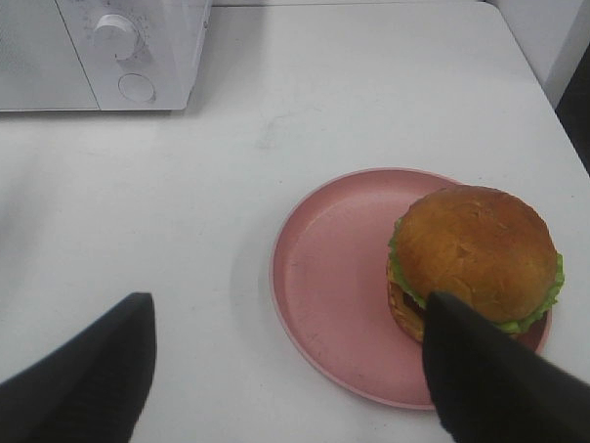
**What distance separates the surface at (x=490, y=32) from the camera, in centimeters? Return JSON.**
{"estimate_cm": 62}

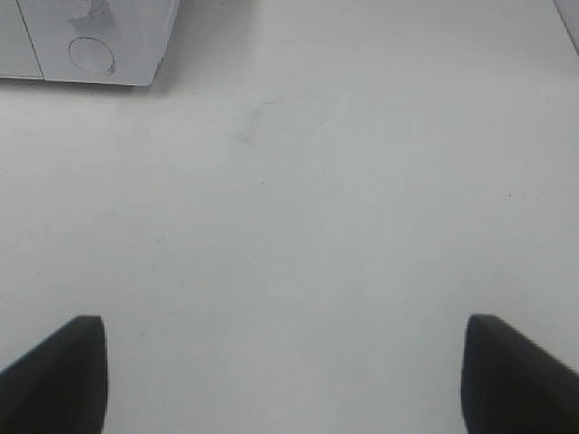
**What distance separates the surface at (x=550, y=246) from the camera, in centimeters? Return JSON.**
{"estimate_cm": 44}

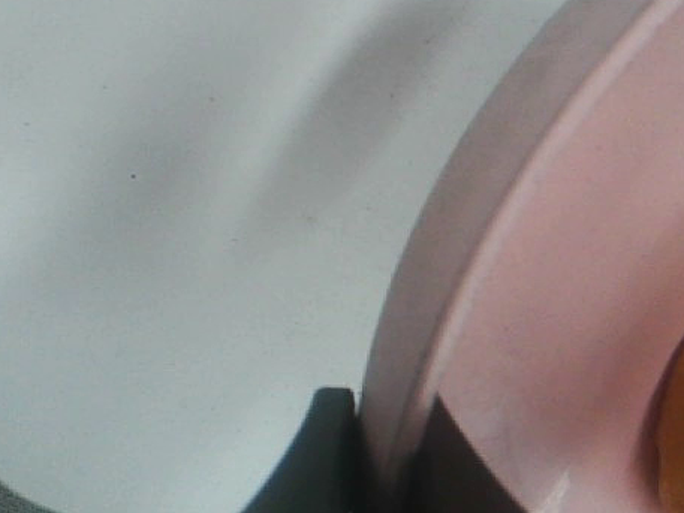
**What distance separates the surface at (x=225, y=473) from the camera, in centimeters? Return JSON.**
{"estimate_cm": 25}

